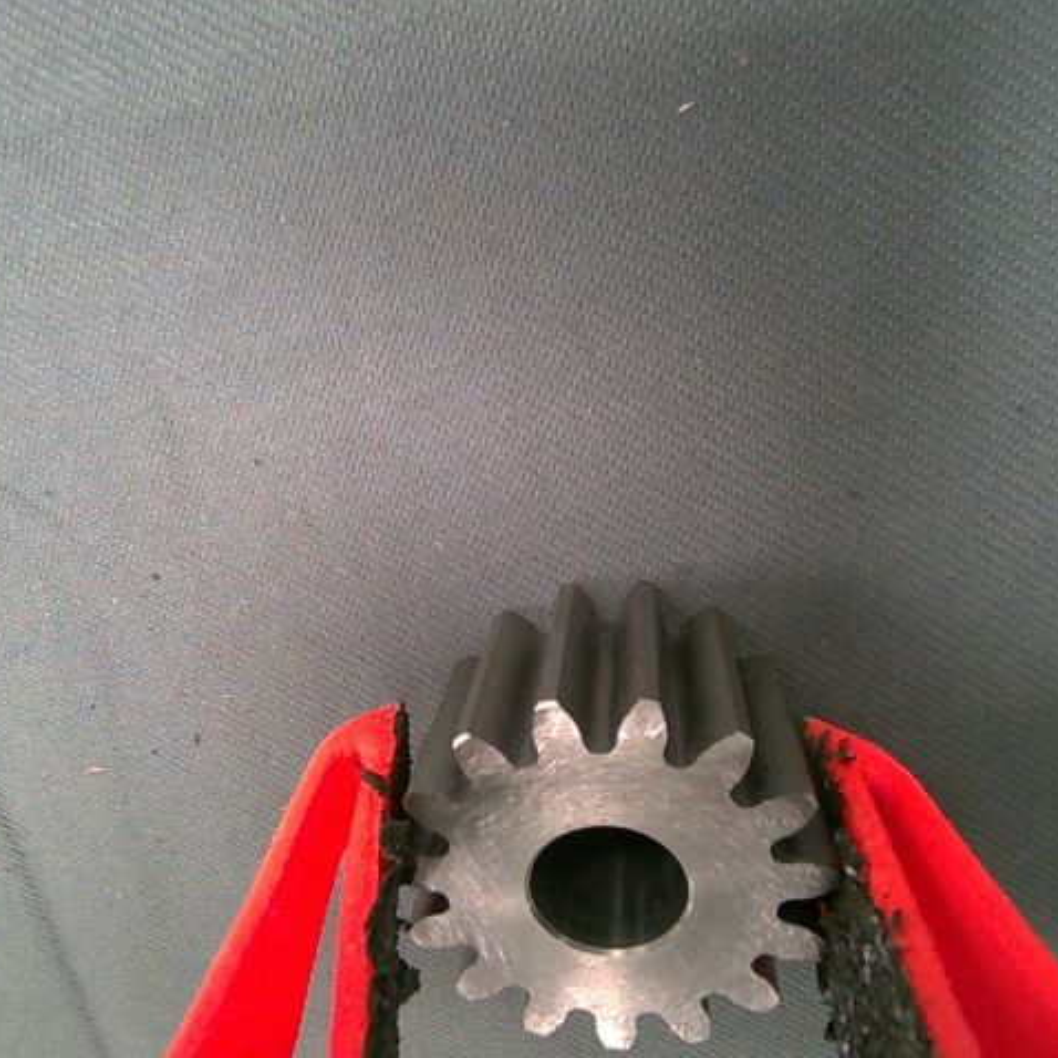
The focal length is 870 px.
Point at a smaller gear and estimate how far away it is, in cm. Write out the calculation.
Position in the image: (614, 884)
Opposite edges: (425, 826), (816, 806)
Size in the image = sqrt((816 - 425)^2 + (826 - 806)^2) = 392 px
Actual size ≈ 3.5 cm
Depth = focal length * actual size / size in the image = 870 * 3.5 / 392 = 7.8 cm
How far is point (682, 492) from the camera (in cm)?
9.4
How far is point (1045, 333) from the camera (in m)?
0.083
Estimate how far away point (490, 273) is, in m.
0.087
